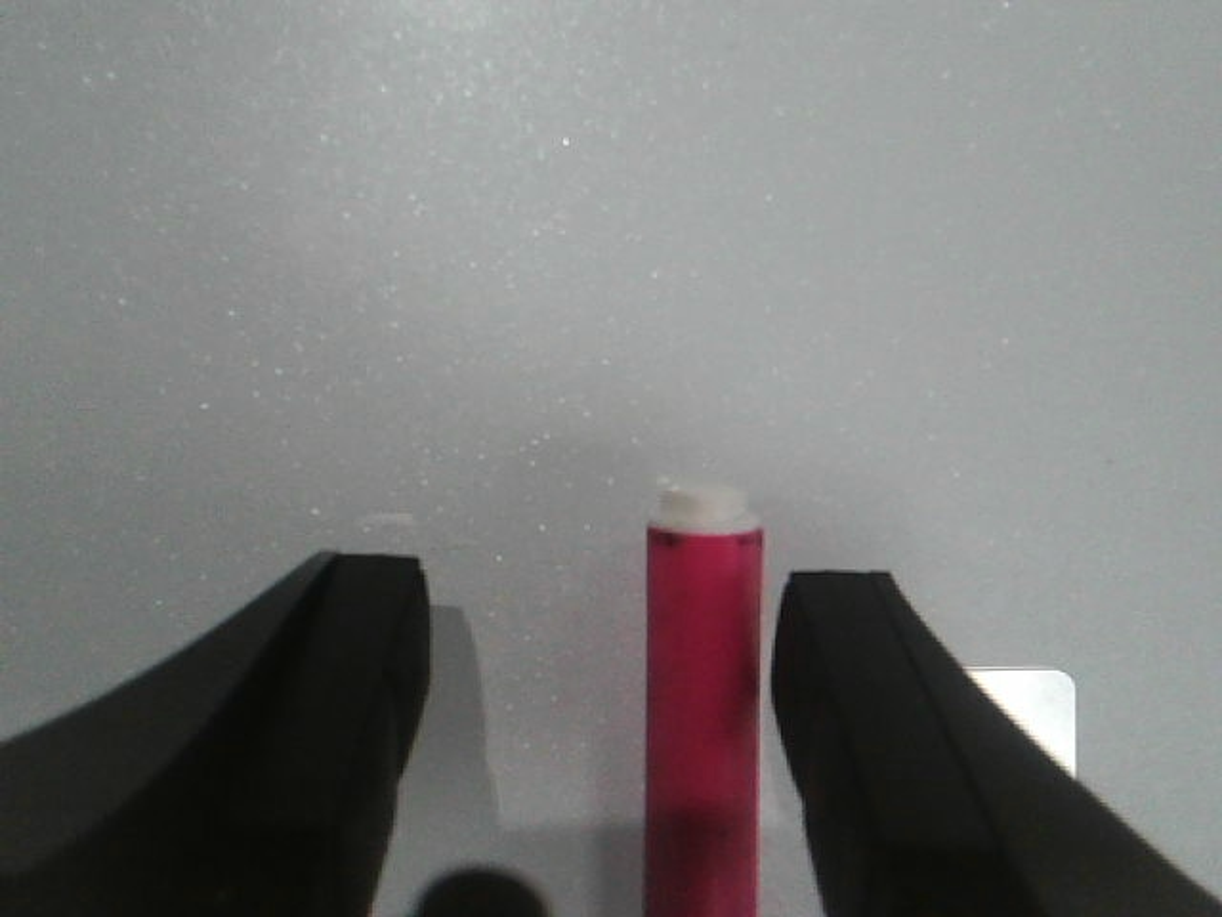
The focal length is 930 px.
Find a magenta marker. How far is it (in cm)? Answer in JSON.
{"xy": [707, 543], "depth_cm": 12.1}
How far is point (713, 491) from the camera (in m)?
0.132
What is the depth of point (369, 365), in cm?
13.3
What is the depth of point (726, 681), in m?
0.122
